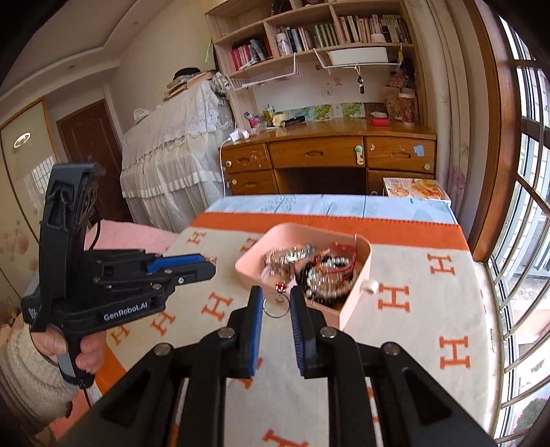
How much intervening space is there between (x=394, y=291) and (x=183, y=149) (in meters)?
1.398

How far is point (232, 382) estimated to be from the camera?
0.206 m

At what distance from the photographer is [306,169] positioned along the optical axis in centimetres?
118.9

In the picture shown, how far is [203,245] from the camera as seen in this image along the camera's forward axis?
1.503 feet

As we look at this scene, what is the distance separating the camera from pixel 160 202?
1567 millimetres

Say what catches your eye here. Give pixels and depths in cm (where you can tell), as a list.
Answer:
- red stone (281, 287)
- pink tray (361, 275): 23.6 cm

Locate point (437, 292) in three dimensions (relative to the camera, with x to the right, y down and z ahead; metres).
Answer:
(0.227, 0.078, 0.223)

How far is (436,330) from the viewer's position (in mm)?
184

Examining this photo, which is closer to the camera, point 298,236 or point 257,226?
point 298,236

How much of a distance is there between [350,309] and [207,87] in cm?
145.9

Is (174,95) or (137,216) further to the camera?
(137,216)

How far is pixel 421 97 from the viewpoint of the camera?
28.07 inches

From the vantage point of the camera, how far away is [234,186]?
50.85 inches

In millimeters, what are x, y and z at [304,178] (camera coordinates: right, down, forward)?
(178, -365, 1270)

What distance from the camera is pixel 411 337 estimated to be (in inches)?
7.58

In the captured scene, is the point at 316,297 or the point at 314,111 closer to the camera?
the point at 316,297

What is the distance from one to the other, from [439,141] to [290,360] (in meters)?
0.942

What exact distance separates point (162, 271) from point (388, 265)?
302mm
